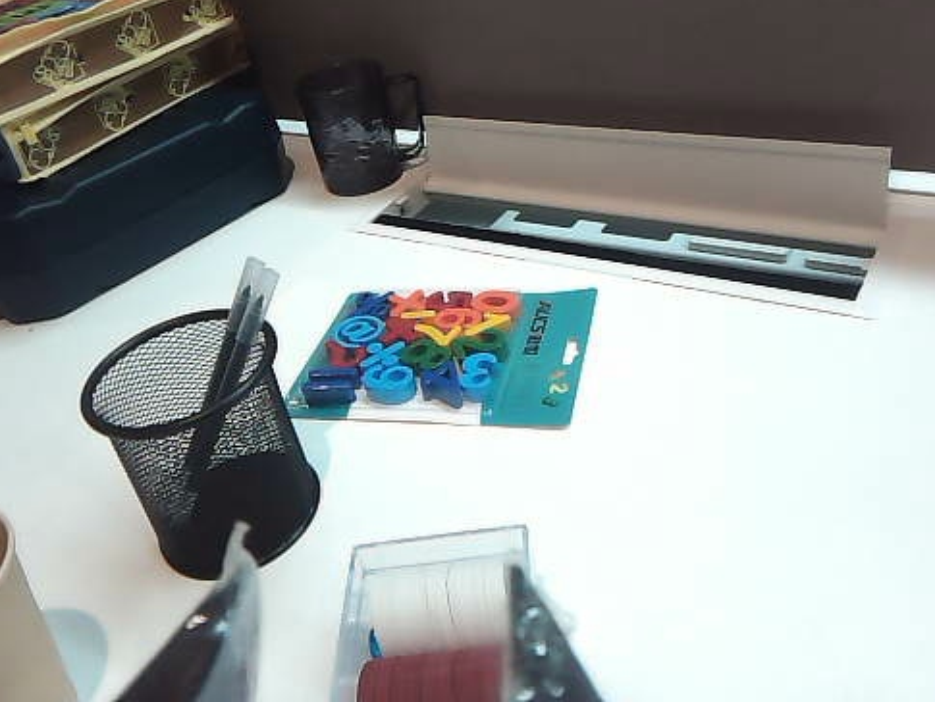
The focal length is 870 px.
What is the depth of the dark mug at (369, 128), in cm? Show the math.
Physical size ≈ 11.5 cm
Edge pixels: (349, 60), (386, 186)
Apparent size = √((386 - 349)² + (186 - 60)²) = 131 px
Depth = focal length · physical size / apparent size = 870 · 11.5 / 131 = 76.4 cm
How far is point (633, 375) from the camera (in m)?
0.496
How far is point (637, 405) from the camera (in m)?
0.475
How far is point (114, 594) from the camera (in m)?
0.426
